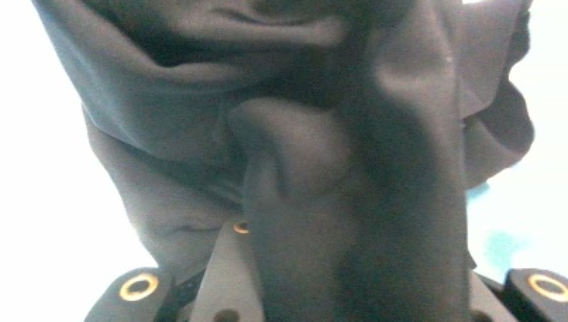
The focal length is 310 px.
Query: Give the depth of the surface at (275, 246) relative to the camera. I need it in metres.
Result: From where the picture was taken, the surface at (275, 246) is about 0.067 m away.
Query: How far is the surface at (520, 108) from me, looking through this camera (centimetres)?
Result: Looking through the camera, the surface at (520, 108) is about 12.2 cm away.
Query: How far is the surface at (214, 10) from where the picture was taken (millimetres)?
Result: Measured from the camera, the surface at (214, 10) is 65 mm away.
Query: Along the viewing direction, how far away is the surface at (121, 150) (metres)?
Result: The distance between the lens and the surface at (121, 150) is 0.096 m.
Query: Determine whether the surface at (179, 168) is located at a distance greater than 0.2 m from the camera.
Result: No.
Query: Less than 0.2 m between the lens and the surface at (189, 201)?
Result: Yes.
